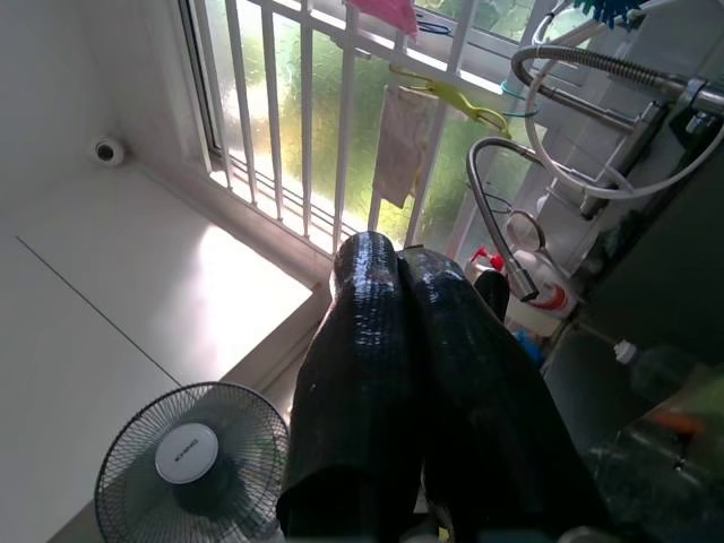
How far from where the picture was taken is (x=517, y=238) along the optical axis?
76.8cm

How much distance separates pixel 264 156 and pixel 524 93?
2.431ft

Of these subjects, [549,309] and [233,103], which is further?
[233,103]

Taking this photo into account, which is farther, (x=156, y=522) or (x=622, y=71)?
(x=156, y=522)

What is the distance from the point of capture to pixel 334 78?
0.897m

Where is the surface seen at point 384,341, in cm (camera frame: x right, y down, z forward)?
(0.3, 1.0, 6.1)

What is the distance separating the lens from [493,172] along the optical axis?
838mm

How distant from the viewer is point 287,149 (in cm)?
111.7

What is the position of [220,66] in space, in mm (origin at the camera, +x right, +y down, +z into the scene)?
(-342, -482, 1083)

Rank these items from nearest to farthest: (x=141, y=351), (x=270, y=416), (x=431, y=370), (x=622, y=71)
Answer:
(x=431, y=370), (x=622, y=71), (x=270, y=416), (x=141, y=351)

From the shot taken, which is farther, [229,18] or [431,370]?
[229,18]

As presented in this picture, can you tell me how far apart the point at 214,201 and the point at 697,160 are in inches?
49.72

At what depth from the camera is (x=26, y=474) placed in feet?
2.992

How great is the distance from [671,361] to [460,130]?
483mm

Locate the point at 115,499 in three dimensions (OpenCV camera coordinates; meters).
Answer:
(-0.434, 0.420, 0.785)

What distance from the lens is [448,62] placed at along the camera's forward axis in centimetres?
70.1

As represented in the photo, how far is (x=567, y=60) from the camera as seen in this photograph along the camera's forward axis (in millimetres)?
451

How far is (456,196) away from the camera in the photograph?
900 mm

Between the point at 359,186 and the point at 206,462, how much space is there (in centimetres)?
65.2

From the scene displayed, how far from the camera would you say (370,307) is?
0.065 metres

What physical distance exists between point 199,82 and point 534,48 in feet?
3.240

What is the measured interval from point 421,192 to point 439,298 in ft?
2.804

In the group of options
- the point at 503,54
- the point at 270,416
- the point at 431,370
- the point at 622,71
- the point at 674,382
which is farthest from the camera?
the point at 270,416
